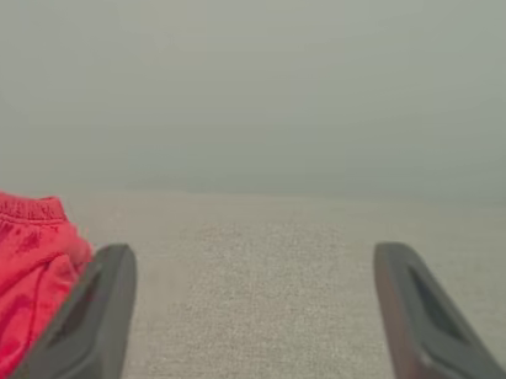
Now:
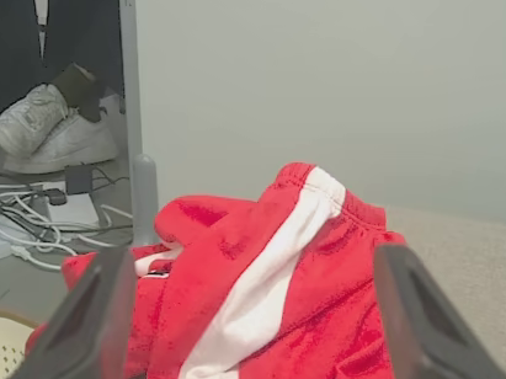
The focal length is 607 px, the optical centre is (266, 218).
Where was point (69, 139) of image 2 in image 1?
out of view
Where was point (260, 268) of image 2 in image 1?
out of view
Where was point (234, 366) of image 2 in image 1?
out of view
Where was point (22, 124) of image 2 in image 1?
out of view
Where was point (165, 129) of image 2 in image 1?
out of view
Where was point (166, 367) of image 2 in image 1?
out of view
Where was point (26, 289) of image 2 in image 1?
out of view
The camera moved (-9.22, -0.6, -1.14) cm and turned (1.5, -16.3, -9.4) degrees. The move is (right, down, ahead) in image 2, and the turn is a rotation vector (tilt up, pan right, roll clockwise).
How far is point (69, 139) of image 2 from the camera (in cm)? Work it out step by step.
In image 1: out of view, so can't triangulate
Estimated depth ≈ 153.6 cm
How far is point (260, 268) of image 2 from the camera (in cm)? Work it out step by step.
In image 1: out of view, so can't triangulate
Estimated depth ≈ 28.8 cm
